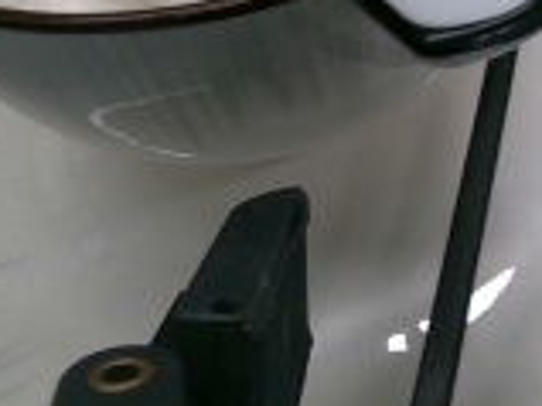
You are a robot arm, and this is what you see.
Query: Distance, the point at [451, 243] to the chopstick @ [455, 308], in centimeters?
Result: 1.3 cm.
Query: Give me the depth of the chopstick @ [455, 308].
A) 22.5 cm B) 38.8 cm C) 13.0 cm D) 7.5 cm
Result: C
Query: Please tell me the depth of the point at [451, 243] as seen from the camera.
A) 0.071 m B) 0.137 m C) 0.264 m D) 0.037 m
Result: B
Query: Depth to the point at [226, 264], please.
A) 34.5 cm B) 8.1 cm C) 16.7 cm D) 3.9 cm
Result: B
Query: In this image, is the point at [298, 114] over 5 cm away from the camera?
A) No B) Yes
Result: B
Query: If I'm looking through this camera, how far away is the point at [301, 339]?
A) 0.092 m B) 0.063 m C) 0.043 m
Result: A
